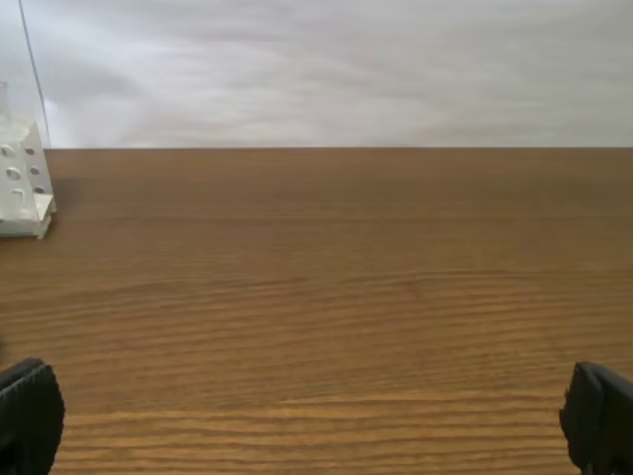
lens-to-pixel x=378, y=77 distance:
23.7 inches
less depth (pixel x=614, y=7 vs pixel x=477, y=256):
pixel x=477, y=256
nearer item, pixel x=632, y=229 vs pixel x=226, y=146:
pixel x=632, y=229
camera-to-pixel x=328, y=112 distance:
24.4 inches
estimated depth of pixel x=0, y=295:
14.9 inches
